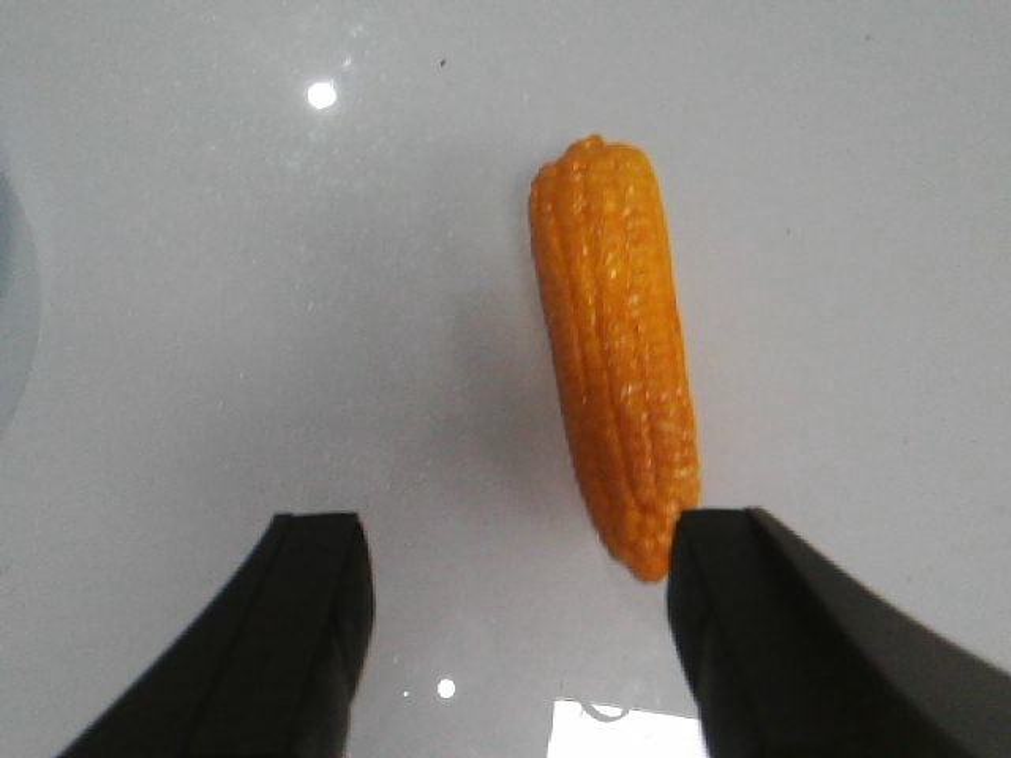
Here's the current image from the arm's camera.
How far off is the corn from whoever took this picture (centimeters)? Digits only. 23.9
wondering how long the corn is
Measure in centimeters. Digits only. 14.2
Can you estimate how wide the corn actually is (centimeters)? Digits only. 4.0
